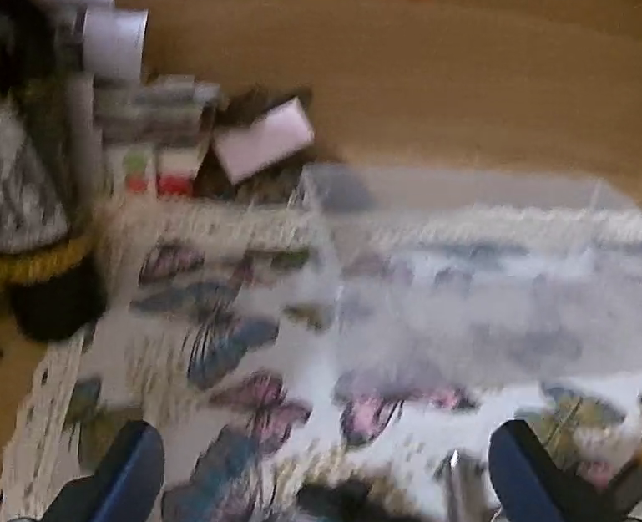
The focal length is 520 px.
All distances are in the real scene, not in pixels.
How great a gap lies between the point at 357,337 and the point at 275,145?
196mm

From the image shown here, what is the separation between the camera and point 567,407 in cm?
26.1

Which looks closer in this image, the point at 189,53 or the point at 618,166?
the point at 189,53

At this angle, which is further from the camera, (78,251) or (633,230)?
(633,230)

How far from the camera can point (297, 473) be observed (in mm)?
222

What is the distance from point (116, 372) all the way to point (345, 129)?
0.986ft

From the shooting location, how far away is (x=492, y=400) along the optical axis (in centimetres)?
26.7

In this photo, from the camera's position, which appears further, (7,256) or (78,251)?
(78,251)

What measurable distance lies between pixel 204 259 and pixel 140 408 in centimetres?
13.5

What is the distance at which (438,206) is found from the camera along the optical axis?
40.3 centimetres

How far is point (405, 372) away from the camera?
0.852 ft

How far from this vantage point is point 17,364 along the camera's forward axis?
0.281m

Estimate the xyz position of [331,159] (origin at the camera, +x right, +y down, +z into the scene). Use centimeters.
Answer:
(0.9, -9.5, 47.7)

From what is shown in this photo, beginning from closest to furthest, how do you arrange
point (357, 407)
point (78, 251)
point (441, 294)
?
point (441, 294) → point (357, 407) → point (78, 251)

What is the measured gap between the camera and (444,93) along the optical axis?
45.9 cm

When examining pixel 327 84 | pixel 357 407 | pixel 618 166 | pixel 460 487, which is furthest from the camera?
pixel 618 166

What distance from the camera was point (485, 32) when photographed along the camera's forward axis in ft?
1.421

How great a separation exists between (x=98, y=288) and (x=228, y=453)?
0.158 metres

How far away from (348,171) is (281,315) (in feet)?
0.370

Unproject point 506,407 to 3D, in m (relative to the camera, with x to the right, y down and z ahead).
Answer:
(0.103, 0.080, 0.263)

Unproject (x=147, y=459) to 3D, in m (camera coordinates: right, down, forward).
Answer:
(-0.037, 0.042, 0.099)

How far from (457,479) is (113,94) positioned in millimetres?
310

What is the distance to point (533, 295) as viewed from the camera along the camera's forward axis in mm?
243
